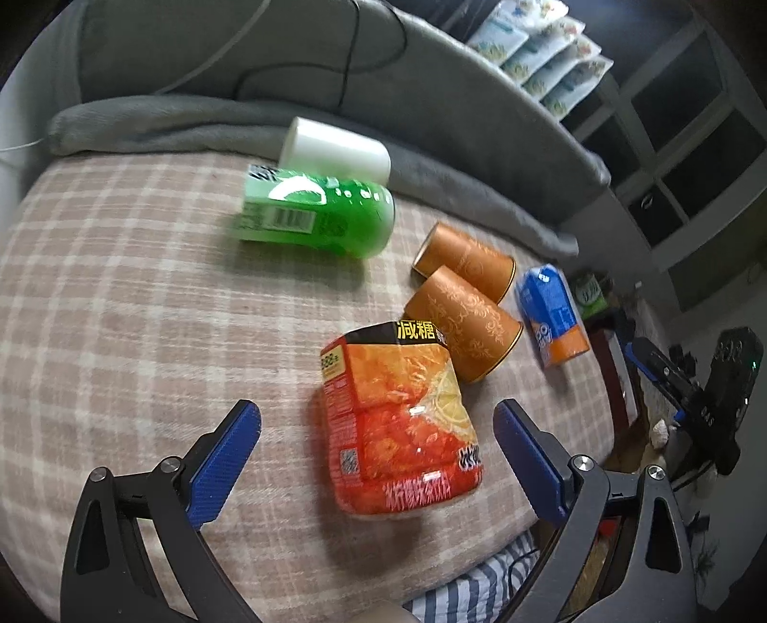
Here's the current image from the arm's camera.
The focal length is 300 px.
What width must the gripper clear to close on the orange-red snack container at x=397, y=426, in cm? 7.3 cm
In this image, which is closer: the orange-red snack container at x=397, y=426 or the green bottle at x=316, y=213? the orange-red snack container
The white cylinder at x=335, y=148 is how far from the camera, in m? Approximately 0.220 m.
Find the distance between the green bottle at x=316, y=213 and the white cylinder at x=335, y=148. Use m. About 0.075 m apart.
